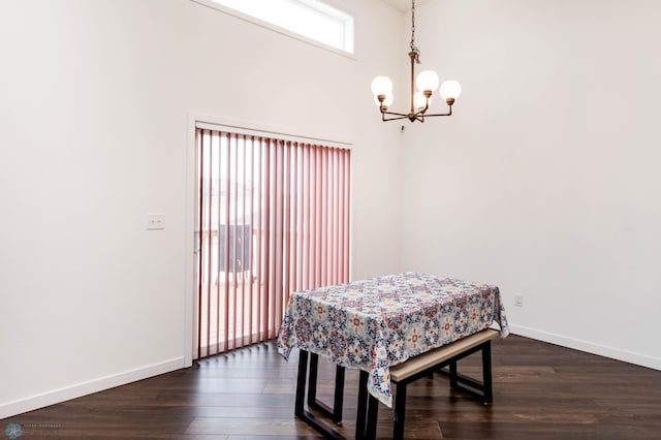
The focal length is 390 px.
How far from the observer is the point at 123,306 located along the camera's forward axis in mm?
2807

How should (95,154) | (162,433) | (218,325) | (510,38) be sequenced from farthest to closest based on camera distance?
(510,38) → (218,325) → (95,154) → (162,433)

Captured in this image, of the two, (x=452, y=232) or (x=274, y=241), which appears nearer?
(x=274, y=241)

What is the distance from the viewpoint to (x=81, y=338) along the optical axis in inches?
103

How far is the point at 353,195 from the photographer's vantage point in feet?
14.5

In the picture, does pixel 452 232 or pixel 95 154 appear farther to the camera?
pixel 452 232

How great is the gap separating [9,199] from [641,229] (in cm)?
460

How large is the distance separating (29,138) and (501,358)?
12.6 feet

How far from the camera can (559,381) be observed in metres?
2.88

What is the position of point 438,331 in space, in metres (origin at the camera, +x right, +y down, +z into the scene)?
(0.63, 0.64, 2.24)

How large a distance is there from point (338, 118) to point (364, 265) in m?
1.72

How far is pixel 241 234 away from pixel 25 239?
150 centimetres

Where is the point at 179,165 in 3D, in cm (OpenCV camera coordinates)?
(-120, -43, 306)

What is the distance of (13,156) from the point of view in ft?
7.73

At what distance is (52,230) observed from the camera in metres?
2.51

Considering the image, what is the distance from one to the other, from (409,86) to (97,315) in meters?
4.18

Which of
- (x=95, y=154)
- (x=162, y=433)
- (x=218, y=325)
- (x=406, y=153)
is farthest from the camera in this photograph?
(x=406, y=153)

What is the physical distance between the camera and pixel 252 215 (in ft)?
11.4

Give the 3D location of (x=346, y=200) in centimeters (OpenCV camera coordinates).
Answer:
(18, -22, 440)

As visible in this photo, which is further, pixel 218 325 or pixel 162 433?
pixel 218 325

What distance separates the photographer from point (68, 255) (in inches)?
101

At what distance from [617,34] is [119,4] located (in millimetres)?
3961

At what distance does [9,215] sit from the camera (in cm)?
235
